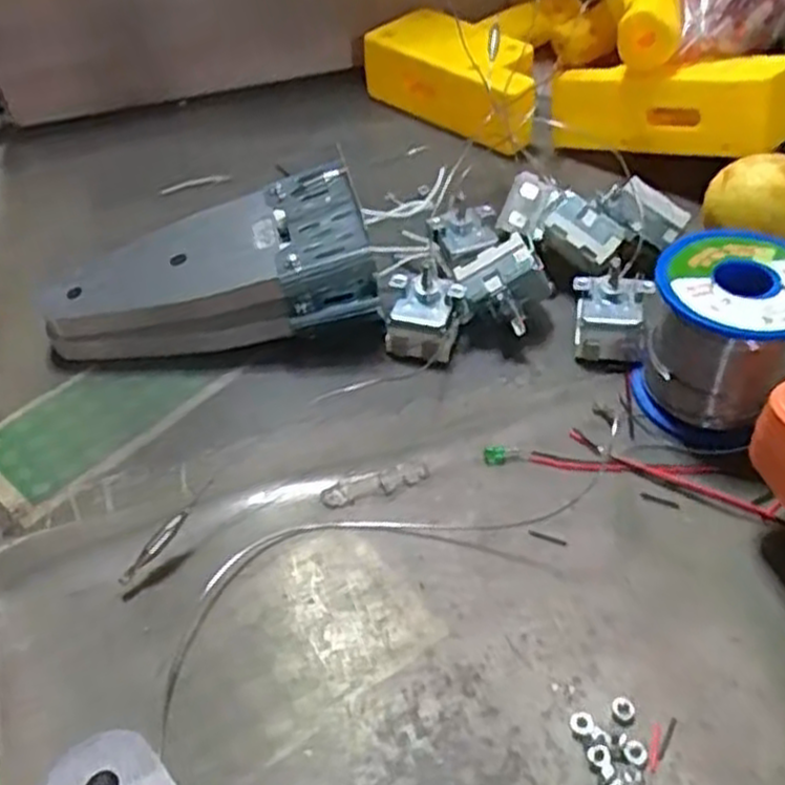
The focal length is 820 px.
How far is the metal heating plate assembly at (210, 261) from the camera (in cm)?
39.3
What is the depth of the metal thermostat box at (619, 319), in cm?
37.8
